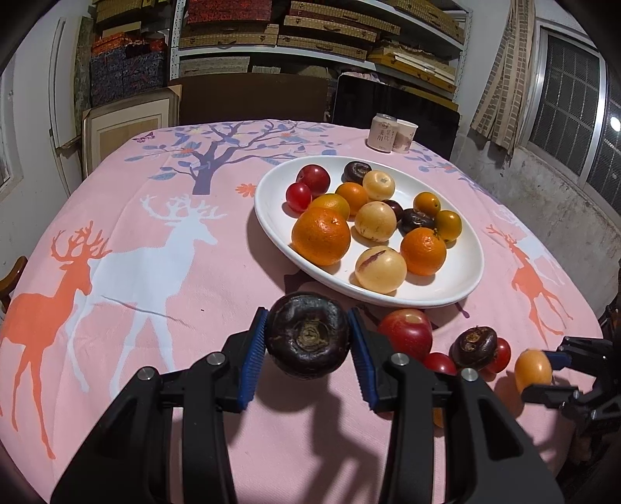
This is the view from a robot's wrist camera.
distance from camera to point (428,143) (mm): 1401
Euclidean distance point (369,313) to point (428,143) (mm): 1689
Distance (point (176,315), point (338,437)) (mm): 133
